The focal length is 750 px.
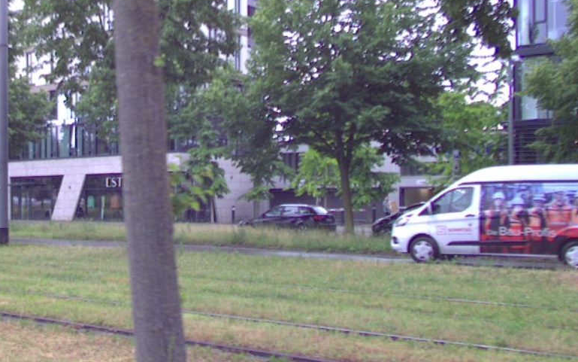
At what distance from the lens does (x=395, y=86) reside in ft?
87.6

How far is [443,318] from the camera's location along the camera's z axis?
869 cm

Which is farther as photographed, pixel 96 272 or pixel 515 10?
pixel 515 10

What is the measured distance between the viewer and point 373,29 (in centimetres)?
2622

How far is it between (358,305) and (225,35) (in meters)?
10.9

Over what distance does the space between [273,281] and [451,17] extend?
5.90 meters

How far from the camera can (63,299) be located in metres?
9.63

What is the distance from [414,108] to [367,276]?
1290 cm

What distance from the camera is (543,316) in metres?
9.06

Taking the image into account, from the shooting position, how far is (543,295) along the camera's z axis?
38.5ft

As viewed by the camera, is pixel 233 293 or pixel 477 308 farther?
pixel 233 293

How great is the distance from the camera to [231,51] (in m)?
19.5

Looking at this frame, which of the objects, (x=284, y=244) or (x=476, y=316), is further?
(x=284, y=244)

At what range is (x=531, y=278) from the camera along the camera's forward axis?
44.0 feet

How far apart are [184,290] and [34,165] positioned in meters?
48.1

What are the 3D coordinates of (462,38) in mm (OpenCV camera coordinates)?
(3099, -2546, 14838)

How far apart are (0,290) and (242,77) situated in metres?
19.9

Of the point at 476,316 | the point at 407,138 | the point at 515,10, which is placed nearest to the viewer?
the point at 476,316

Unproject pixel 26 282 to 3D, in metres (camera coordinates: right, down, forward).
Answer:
(-4.15, 1.58, 11.41)

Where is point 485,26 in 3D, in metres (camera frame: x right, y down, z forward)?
(3.51, -2.76, 14.90)

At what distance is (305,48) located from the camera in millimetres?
26963

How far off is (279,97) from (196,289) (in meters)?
18.6

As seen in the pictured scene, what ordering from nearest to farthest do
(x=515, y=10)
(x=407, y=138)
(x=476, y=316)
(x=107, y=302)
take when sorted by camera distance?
(x=476, y=316), (x=107, y=302), (x=515, y=10), (x=407, y=138)
